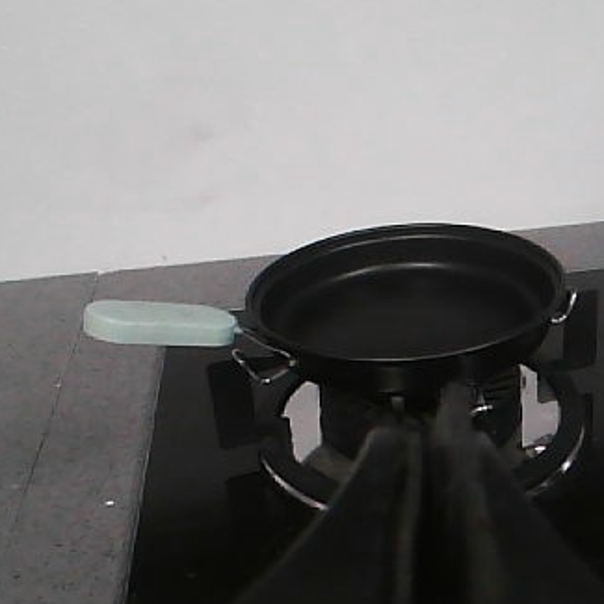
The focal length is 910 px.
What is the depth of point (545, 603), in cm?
7.1
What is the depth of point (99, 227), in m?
0.702
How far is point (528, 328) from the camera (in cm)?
41.7
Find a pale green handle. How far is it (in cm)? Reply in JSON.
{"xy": [108, 320], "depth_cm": 38.0}
